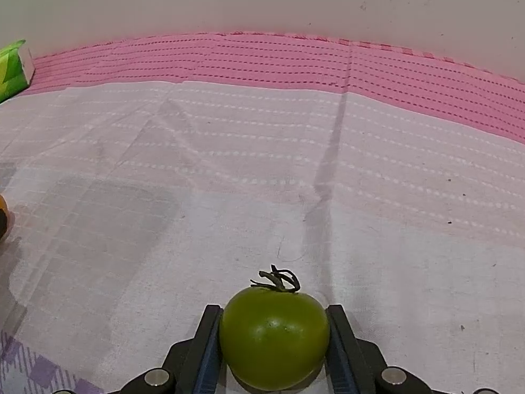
The estimated width of the green tomato is 3.7 cm.
